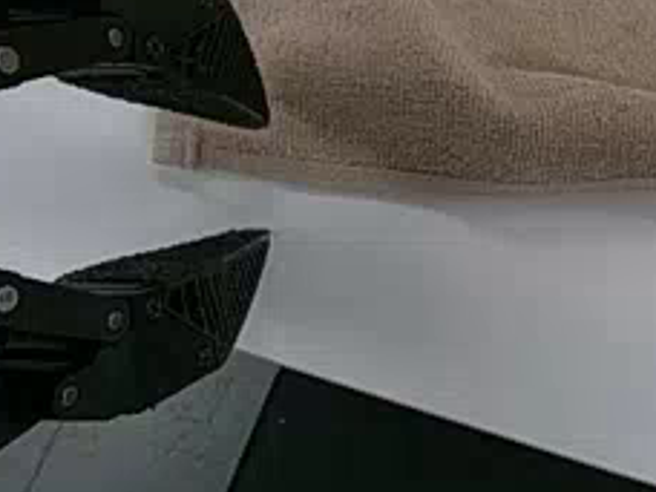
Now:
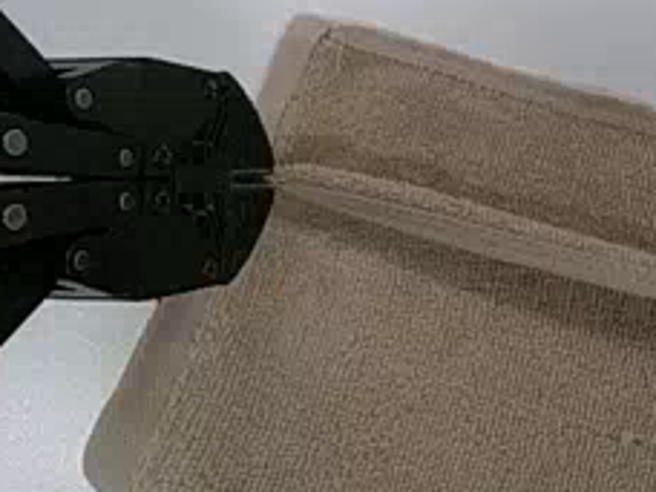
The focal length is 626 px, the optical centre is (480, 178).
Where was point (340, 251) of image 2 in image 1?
out of view
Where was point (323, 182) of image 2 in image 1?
out of view
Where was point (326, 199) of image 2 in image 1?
out of view
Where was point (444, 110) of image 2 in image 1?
out of view
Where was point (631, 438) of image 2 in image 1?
out of view
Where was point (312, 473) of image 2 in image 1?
out of view
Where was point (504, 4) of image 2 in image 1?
out of view
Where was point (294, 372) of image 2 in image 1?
out of view
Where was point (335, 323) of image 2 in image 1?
out of view
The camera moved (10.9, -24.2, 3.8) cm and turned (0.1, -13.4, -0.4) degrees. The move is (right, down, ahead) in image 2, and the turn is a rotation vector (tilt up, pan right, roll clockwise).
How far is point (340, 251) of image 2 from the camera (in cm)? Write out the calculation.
In image 1: out of view, so can't triangulate
Estimated depth ≈ 22.1 cm
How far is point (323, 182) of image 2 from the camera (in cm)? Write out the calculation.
In image 1: out of view, so can't triangulate
Estimated depth ≈ 22.0 cm
